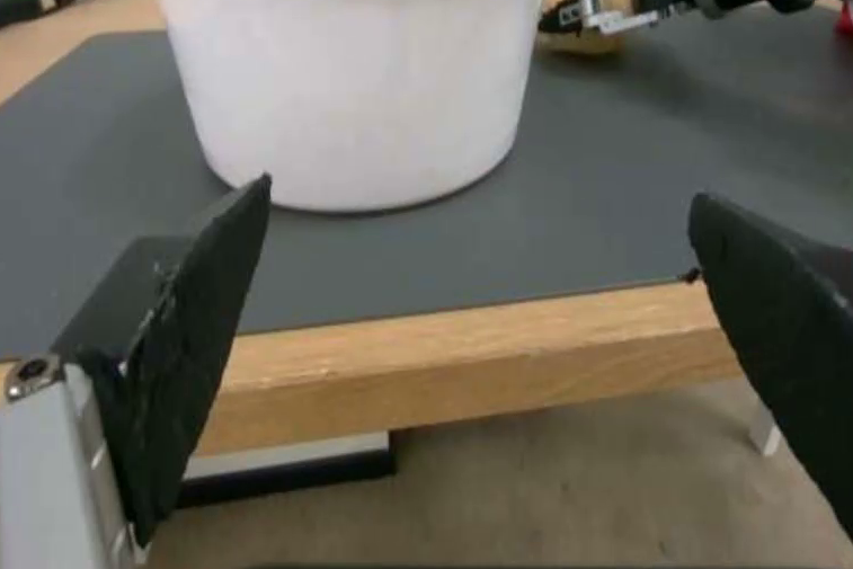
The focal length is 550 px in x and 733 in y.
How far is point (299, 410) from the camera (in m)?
0.208
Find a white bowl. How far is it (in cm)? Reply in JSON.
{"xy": [352, 41], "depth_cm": 22.5}
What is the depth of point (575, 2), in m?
0.428
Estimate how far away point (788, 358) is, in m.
0.096
